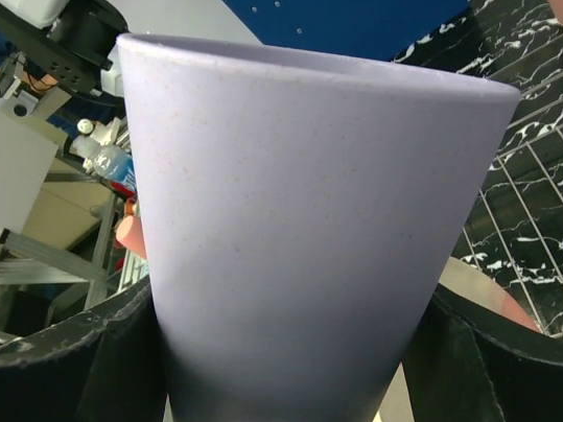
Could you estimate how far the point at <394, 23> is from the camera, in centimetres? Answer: Estimated at 62.2 cm.
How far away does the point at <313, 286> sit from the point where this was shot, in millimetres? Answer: Looks like 71 mm.
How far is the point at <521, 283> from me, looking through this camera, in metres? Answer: Roughly 0.375 m.
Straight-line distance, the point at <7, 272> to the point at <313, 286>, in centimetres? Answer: It comes to 269.1 cm.
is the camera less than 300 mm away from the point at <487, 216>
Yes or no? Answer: no
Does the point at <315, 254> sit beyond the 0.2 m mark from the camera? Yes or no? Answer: no
